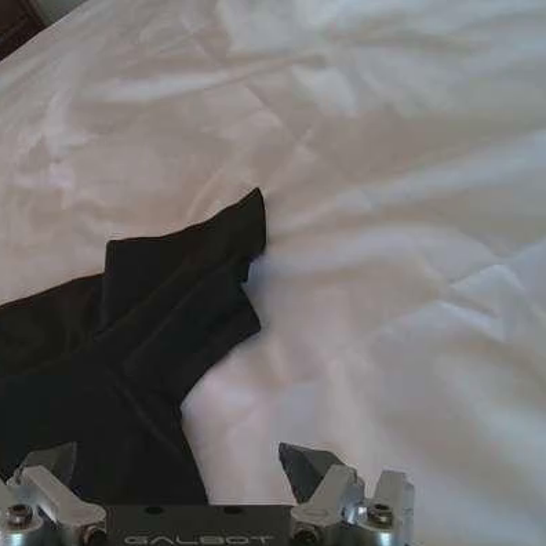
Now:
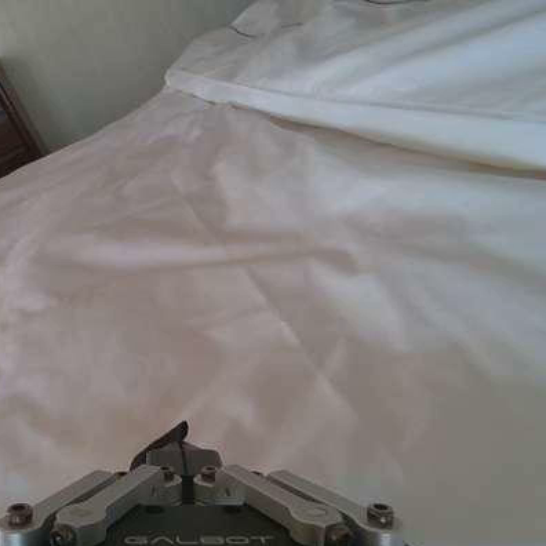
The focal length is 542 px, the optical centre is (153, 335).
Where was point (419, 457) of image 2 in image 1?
[351, 167]
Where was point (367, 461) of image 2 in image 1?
[320, 176]
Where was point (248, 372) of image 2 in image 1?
[248, 151]
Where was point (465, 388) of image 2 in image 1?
[386, 126]
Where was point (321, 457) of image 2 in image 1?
[293, 182]
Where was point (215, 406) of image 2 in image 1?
[226, 176]
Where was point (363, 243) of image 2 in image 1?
[332, 46]
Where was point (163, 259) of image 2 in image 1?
[180, 88]
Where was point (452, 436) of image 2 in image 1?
[373, 153]
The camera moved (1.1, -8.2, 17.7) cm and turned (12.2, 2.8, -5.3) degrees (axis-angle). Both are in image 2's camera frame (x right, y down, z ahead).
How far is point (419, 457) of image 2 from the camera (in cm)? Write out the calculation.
In image 1: (351, 167)
Lens distortion: small
Corrected for the turn = (351, 167) rotated by (-12.2, -2.8, 5.3) degrees = (323, 305)
Disparity in y = 305 - 457 = -152 px
Pixels from centre = 305 - 335 = -30 px
Depth = (focal length · move down - pixels from centre · move ahead) / disparity = (542 · (-8.2) - (-30) · 17.7) / (-152) = (-4444.4 - (-531)) / (-152) = -3913.4 / (-152) = 25.7 cm
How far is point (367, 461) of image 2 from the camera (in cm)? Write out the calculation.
In image 1: (320, 176)
Lens distortion: small
Corrected for the turn = (320, 176) rotated by (-12.2, -2.8, 5.3) degrees = (294, 311)
Disparity in y = 311 - 461 = -150 px
Pixels from centre = 311 - 335 = -24 px
Depth = (focal length · move down - pixels from centre · move ahead) / disparity = (542 · (-8.2) - (-24) · 17.7) / (-150) = (-4444.4 - (-424.8)) / (-150) = -4019.6 / (-150) = 26.8 cm
